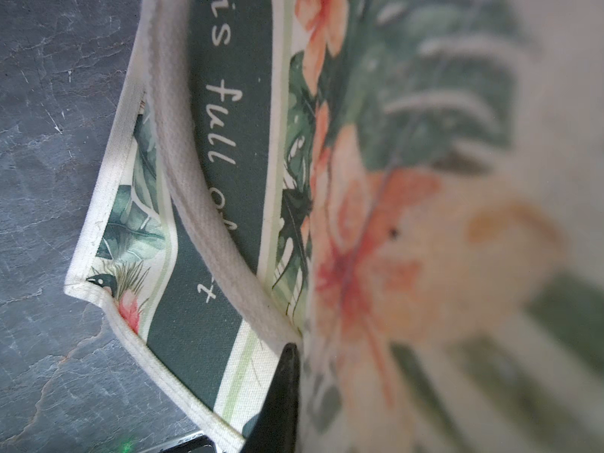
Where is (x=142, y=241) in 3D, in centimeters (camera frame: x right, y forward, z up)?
(-12.3, 20.0, -1.1)

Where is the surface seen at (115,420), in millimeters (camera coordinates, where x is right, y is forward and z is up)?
(-195, 278, -191)

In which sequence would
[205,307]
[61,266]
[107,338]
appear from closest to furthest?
[205,307]
[61,266]
[107,338]

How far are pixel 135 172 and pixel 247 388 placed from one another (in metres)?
0.164

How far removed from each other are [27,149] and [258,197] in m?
0.239

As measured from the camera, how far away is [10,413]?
0.821ft

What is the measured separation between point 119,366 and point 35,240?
0.137 metres

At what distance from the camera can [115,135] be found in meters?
0.206

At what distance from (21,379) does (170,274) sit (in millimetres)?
211

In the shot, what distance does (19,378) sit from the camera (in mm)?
247

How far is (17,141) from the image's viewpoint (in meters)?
0.219

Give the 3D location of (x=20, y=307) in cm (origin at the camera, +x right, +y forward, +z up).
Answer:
(-25.3, 23.9, -6.9)

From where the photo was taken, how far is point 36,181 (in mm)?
227

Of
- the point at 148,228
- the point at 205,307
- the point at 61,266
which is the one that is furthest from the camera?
the point at 61,266

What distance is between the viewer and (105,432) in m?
0.277

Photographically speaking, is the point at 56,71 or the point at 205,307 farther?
the point at 56,71

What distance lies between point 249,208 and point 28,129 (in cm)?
23.5

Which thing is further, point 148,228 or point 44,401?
point 44,401

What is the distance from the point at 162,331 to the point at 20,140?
0.199m

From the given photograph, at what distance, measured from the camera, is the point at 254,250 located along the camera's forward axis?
0.128m

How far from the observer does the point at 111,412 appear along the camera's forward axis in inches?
10.83

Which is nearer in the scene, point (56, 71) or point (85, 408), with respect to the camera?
point (56, 71)

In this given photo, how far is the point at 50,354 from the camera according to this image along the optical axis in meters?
0.251
